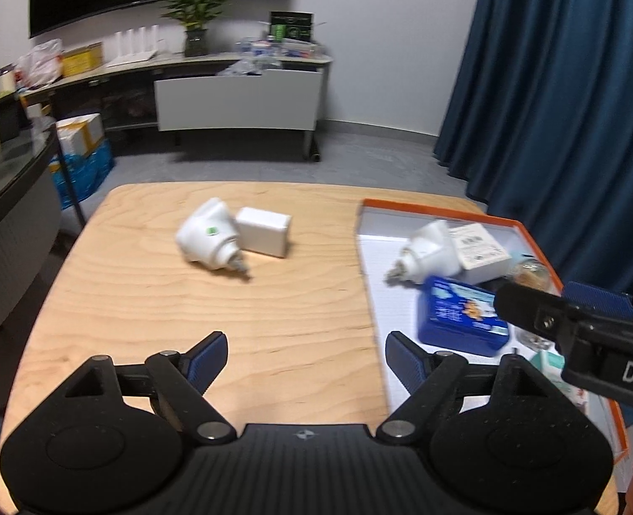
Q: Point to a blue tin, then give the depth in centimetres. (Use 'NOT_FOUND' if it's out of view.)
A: 456,316, 24.8 centimeters
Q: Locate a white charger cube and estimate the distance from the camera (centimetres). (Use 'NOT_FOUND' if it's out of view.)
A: 264,230, 30.2 centimeters
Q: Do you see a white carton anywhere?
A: yes
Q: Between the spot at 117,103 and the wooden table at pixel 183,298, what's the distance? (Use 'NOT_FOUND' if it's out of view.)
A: 128.1 centimeters
